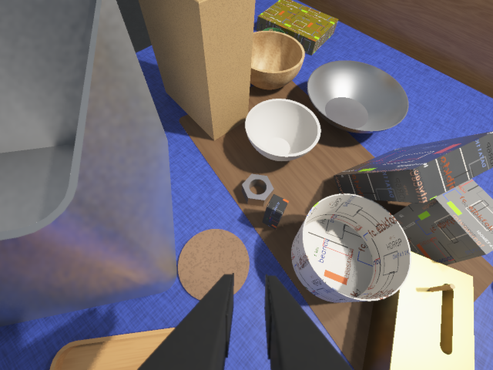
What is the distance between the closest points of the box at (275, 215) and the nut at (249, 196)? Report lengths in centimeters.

1

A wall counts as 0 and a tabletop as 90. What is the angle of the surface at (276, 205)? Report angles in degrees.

89

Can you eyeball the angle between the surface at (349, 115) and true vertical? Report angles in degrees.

90

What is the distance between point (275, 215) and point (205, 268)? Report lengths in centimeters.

11

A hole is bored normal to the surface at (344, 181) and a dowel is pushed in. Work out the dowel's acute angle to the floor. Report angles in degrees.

0

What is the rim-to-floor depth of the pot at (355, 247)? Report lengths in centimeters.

7

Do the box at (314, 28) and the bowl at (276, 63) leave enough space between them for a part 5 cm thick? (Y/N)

Y.

